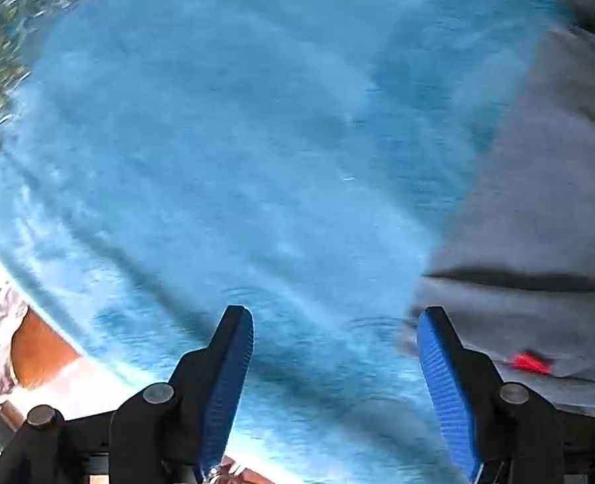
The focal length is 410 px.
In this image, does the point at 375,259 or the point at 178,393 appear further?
the point at 375,259

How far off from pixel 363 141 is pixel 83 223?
0.687 feet

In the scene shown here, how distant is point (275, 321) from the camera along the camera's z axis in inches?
10.21

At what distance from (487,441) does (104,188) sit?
0.28 meters

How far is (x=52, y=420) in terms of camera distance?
0.07 metres

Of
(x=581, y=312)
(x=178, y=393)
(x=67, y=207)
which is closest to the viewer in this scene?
(x=178, y=393)

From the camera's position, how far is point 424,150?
231 mm

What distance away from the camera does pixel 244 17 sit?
9.42 inches

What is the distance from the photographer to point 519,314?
209 mm

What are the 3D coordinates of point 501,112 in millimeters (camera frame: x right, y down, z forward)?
(124, -77, 218)

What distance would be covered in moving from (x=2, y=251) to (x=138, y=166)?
166mm

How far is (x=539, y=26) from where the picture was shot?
205 mm

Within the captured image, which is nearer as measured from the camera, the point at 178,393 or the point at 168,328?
the point at 178,393

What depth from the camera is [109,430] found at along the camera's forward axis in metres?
0.07

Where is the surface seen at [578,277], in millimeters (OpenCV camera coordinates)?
(167, 26, 204)

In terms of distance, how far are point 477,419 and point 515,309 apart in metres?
0.16

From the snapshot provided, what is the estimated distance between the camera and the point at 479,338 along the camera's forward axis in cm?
21.7

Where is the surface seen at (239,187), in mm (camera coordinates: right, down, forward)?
(-37, -34, 253)

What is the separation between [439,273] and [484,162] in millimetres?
73

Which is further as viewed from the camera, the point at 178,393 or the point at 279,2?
the point at 279,2

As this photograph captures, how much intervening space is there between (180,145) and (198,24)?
0.08m

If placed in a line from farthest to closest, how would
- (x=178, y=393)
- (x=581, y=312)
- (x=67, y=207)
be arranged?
(x=67, y=207) > (x=581, y=312) > (x=178, y=393)

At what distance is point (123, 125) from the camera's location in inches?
10.35
